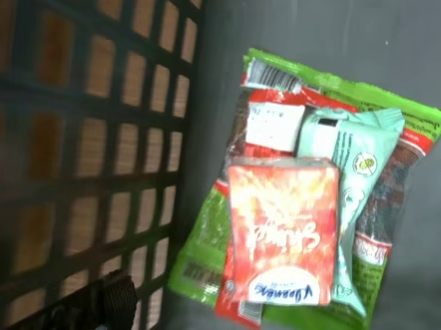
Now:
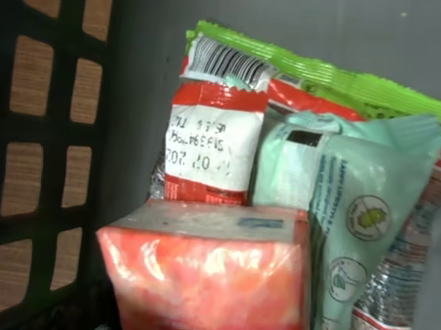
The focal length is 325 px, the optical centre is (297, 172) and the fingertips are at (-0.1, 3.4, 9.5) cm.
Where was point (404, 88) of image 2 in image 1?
[386, 91]
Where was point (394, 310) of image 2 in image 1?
[381, 232]
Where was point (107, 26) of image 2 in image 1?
[193, 54]
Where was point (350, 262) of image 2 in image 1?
[355, 189]
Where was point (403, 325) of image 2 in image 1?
[387, 242]
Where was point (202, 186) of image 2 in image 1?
[268, 149]
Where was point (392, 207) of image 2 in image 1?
[378, 158]
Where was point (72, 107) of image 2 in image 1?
[174, 108]
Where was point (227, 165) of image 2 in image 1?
[285, 136]
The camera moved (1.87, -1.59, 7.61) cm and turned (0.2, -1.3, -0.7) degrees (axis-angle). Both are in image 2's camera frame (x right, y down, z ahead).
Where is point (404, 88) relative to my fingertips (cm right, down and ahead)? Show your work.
In image 1: (386, 91)
Lens distortion: small
With the camera's turn undone = (386, 91) rotated by (-0.2, 1.3, 0.7) degrees = (395, 93)
Parallax in x = 395 - 404 = -9 px, too small to triangulate
Estimated depth ~ 14.2 cm
Right of the camera = (x - centre x) * depth / focal length = (404 - 297) * 14.2 / 325 = 4.7 cm
Down from the camera = (y - centre y) * depth / focal length = (88 - 172) * 14.2 / 325 = -3.7 cm
Offset = (right, down, depth) - fingertips = (4.7, -3.7, 14.2) - (-0.1, 3.4, 9.5) = (4.8, -7.1, 4.7) cm
Would closing now pinch that exact spot? no
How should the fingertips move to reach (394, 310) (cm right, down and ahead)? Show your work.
In image 1: (381, 232)
Lens distortion: small
With the camera's turn undone = (381, 232) rotated by (-0.2, 1.3, 0.7) degrees = (388, 235)
Parallax in y = 235 - 310 = -75 px
Pixels from centre = 235 - 172 = 63 px
Depth = (focal length * move down - pixels from centre * move ahead) / parallax = (325 * (-1.59) - 63 * 7.61) / (-75) = (-516.75 - 479.43) / (-75) = -996.18 / (-75) = 13.3 cm
Right of the camera = (x - centre x) * depth / focal length = (394 - 297) * 13.3 / 325 = 4.0 cm
Down from the camera = (y - centre y) * depth / focal length = (310 - 172) * 13.3 / 325 = 5.6 cm
Offset = (right, down, depth) - fingertips = (4.0, 5.6, 13.3) - (-0.1, 3.4, 9.5) = (4.1, 2.2, 3.8) cm
Would closing now pinch that exact spot? no
